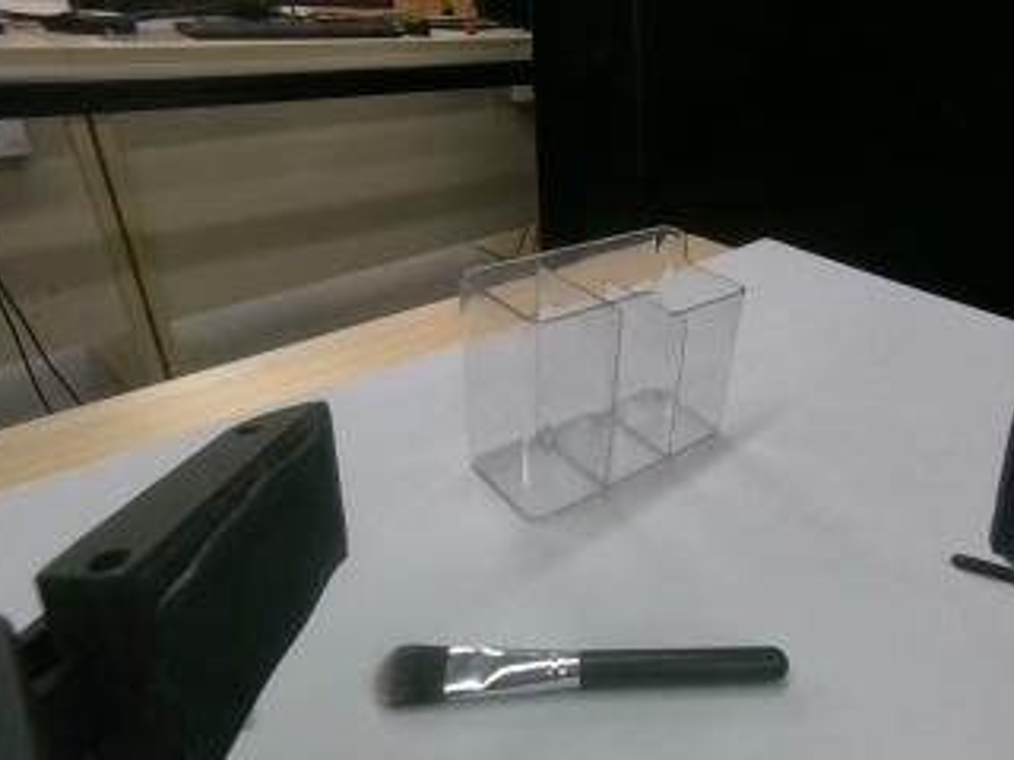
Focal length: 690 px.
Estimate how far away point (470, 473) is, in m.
0.34
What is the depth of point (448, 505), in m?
0.32
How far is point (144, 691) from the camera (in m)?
0.06
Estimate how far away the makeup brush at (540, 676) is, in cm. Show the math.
Physical size ≈ 14.1 cm
Opposite edges: (378, 676), (784, 676)
Size in the image = 784 − 378 = 406 px
Distance = focal length × physical size ÷ size in the image = 690 × 14.1 ÷ 406 = 24.0 cm
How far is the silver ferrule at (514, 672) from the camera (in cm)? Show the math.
Physical size ≈ 4.5 cm
Opposite edges: (448, 672), (578, 672)
Size in the image = 578 − 448 = 130 px
Distance = focal length × physical size ÷ size in the image = 690 × 4.5 ÷ 130 = 23.9 cm
